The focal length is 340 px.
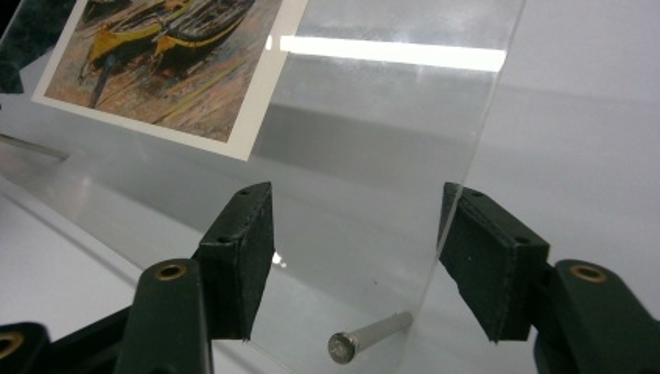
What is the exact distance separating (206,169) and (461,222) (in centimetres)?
18.7

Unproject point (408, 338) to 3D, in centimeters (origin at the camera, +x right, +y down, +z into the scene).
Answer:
(3.3, 6.4, 14.2)

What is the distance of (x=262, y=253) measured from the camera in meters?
0.09

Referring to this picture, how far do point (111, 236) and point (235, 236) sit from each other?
188 mm

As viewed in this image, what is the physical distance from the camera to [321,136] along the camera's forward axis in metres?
0.23

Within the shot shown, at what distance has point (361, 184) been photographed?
0.649ft

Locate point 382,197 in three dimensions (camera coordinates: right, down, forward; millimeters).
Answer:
(29, 6, 190)

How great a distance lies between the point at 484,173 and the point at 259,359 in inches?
5.78

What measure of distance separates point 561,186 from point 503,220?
4.34 inches

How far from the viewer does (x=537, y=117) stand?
19.9 cm

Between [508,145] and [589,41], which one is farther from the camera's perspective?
[589,41]

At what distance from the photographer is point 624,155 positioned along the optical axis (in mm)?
171

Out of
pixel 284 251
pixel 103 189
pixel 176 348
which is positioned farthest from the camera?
pixel 103 189

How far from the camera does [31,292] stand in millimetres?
201

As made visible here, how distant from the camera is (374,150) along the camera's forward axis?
210mm

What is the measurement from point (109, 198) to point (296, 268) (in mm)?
157

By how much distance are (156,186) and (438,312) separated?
0.20 m

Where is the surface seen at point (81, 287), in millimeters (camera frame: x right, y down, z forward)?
(-145, 59, 196)

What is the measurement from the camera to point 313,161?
21.7cm

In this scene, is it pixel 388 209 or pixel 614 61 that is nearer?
pixel 388 209

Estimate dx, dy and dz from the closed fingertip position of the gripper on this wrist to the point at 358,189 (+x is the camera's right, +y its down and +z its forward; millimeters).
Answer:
(8, -5, 84)

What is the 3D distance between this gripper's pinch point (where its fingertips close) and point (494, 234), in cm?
4.4

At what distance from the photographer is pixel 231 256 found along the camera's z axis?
7.0 cm

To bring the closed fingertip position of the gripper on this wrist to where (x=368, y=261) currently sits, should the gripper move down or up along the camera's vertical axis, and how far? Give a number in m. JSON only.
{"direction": "down", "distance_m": 0.031}

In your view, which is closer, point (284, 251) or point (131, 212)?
point (284, 251)

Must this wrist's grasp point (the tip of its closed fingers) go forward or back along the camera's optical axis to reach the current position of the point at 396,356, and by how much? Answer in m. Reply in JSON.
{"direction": "forward", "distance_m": 0.027}

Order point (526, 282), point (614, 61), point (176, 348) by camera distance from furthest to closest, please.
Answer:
point (614, 61) → point (526, 282) → point (176, 348)
